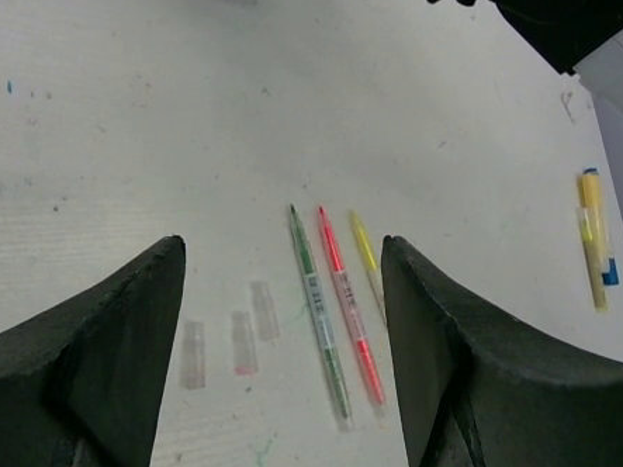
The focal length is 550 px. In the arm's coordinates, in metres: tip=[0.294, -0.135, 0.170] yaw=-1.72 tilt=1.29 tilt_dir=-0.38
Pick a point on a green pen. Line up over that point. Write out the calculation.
Green pen: at (307, 266)
Going straight down, the gripper lands at: (92, 301)
Error right in the image: about 0.130 m
Error up in the image: about 0.032 m
Image right, in the arm's axes = (cos(yaw), sin(yaw)) = (cos(-1.72), sin(-1.72)) = (-0.149, -0.989)
Image up, in the arm's axes = (-sin(yaw), cos(yaw)) = (0.989, -0.149)
Move = error right * image right + error up * image up = 0.130 * (-0.149, -0.989) + 0.032 * (0.989, -0.149) = (0.012, -0.133) m
Goal = tip + move = (0.294, -0.135) + (0.012, -0.133) = (0.306, -0.268) m
Distance to move = sqrt(0.012^2 + (-0.133)^2) = 0.134 m
Lined up already (within 0.02 m)? 0.134 >= 0.02, so no
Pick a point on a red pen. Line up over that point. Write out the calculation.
Red pen: at (342, 283)
Going straight down, the gripper lands at: (92, 301)
Error right in the image: about 0.159 m
Error up in the image: about 0.023 m
Image right, in the arm's axes = (cos(yaw), sin(yaw)) = (cos(-1.72), sin(-1.72)) = (-0.149, -0.989)
Image up, in the arm's axes = (-sin(yaw), cos(yaw)) = (0.989, -0.149)
Move = error right * image right + error up * image up = 0.159 * (-0.149, -0.989) + 0.023 * (0.989, -0.149) = (-0.001, -0.161) m
Goal = tip + move = (0.294, -0.135) + (-0.001, -0.161) = (0.293, -0.296) m
Distance to move = sqrt((-0.001)^2 + (-0.161)^2) = 0.161 m
Lined up already (within 0.02 m)? 0.161 >= 0.02, so no
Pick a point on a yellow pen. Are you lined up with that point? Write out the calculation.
Yellow pen: at (363, 244)
Going straight down, the gripper lands at: (92, 301)
Error right in the image: about 0.182 m
Error up in the image: about 0.054 m
Image right, in the arm's axes = (cos(yaw), sin(yaw)) = (cos(-1.72), sin(-1.72)) = (-0.149, -0.989)
Image up, in the arm's axes = (-sin(yaw), cos(yaw)) = (0.989, -0.149)
Move = error right * image right + error up * image up = 0.182 * (-0.149, -0.989) + 0.054 * (0.989, -0.149) = (0.026, -0.188) m
Goal = tip + move = (0.294, -0.135) + (0.026, -0.188) = (0.320, -0.323) m
Distance to move = sqrt(0.026^2 + (-0.188)^2) = 0.190 m
Lined up (within 0.02 m)? 0.190 >= 0.02, so no
